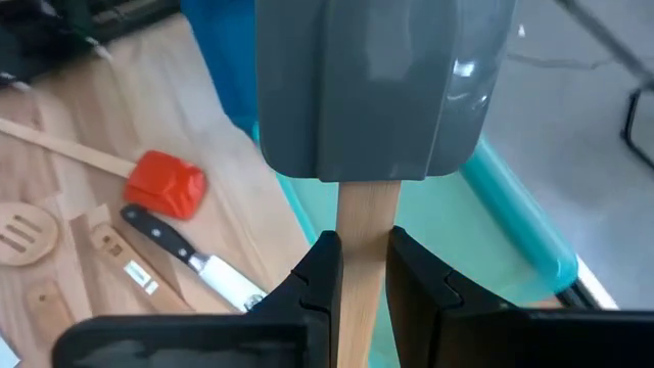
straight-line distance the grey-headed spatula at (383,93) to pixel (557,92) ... 158.9 cm
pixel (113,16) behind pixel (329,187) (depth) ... 7.7 cm
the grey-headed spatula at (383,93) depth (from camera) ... 8.0 cm
